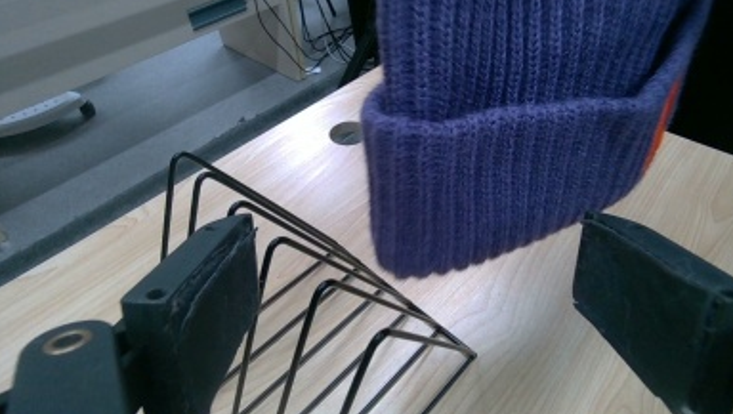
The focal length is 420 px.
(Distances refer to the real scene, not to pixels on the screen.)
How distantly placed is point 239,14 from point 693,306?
62.93 inches

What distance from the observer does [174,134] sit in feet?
4.972

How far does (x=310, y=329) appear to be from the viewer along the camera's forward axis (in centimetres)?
33.9

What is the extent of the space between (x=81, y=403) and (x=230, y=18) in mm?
1577

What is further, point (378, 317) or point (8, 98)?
point (8, 98)

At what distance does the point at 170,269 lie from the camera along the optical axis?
0.234 ft

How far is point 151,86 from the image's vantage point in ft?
5.734

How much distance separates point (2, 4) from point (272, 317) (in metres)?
1.148

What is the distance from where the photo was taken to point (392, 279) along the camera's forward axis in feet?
1.223

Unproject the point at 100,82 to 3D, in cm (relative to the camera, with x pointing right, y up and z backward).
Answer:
(-114.4, 53.3, -179.0)

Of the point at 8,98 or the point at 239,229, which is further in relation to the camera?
the point at 8,98

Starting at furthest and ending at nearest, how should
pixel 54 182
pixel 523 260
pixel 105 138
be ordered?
1. pixel 105 138
2. pixel 54 182
3. pixel 523 260

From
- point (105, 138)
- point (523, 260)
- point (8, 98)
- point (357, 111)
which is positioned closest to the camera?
point (523, 260)

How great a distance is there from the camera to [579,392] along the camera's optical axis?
296mm

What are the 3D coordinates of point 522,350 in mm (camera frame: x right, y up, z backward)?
(122, -112, -320)

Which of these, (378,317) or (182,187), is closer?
(378,317)

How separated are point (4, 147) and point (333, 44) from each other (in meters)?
1.297

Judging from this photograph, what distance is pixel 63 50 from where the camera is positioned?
111.2 centimetres

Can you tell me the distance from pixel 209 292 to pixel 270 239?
1.139 feet

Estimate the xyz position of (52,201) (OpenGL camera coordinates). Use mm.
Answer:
(-988, 18, -1308)

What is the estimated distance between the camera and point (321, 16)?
6.012 feet

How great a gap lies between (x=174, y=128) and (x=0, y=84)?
0.531m

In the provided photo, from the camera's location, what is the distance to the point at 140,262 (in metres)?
0.400
